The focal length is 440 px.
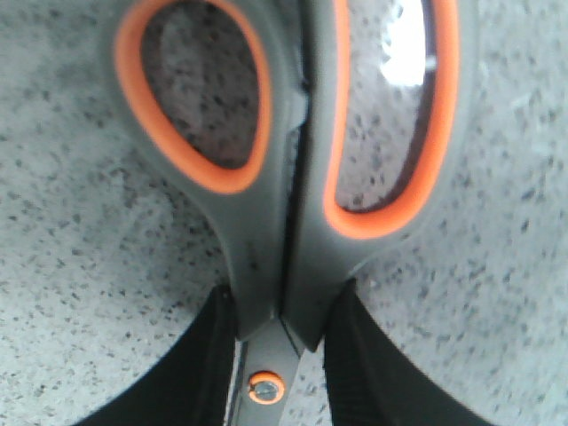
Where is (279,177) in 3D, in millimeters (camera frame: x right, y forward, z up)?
(-1, 94, 4)

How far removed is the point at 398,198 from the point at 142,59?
2.69 inches

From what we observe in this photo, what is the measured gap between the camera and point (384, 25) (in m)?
0.094

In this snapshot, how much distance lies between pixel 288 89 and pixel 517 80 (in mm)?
52

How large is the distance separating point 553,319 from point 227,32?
0.114 m

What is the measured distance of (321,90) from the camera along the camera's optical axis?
0.088 m

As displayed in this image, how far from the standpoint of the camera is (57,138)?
0.359 feet

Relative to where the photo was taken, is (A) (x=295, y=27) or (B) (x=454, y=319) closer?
(A) (x=295, y=27)

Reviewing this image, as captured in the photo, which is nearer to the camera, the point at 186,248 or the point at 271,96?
the point at 271,96

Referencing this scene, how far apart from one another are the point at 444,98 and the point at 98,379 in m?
0.131

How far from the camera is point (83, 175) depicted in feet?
0.371

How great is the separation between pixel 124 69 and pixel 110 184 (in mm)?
31

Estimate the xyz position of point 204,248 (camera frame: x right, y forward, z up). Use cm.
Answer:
(-2.2, 11.9, -1.4)

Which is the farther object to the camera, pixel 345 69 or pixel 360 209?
pixel 360 209

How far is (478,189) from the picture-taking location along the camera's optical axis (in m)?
0.108

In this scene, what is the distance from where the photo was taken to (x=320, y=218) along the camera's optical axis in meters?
0.098

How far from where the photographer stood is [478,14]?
9.3 centimetres

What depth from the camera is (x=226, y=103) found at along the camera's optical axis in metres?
0.103

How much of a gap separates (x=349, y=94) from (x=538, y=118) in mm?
43

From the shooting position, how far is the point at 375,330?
9.1 cm

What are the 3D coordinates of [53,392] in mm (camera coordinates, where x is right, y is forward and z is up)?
(-75, 144, -64)
